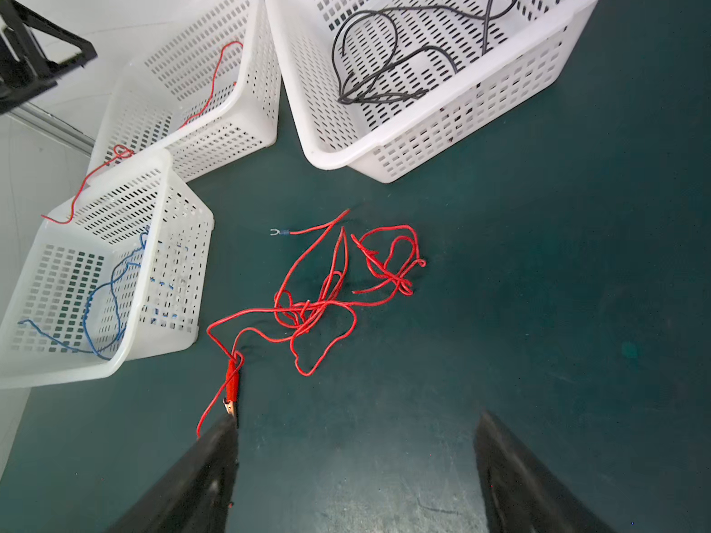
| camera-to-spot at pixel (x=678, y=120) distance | 23.0 centimeters |
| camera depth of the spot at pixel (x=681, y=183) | 21.9 centimeters |
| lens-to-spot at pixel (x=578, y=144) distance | 25.9 centimeters |
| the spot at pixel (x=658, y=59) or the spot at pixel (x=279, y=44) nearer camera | the spot at pixel (x=658, y=59) |
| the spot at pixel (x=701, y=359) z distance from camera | 19.2 centimeters |
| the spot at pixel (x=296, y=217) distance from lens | 39.2 centimeters |
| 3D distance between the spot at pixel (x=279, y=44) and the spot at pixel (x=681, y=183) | 38.2 centimeters |
